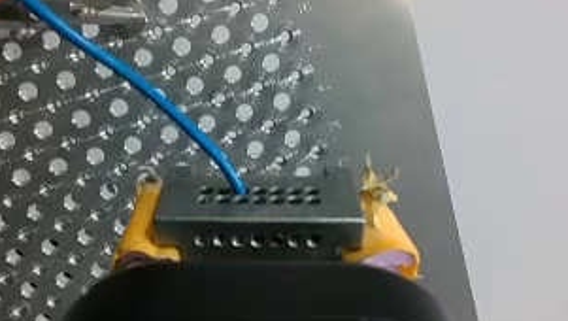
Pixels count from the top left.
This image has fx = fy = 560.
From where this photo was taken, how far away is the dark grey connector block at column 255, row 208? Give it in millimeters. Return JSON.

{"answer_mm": 121}

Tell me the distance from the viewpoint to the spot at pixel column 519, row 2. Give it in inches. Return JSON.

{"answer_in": 11.5}

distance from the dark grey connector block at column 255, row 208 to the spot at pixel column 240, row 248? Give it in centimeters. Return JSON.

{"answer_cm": 0.9}

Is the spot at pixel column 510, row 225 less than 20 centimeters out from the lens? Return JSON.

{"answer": false}

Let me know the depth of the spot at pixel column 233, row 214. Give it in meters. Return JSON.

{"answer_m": 0.120}

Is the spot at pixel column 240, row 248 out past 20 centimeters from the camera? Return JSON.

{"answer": false}

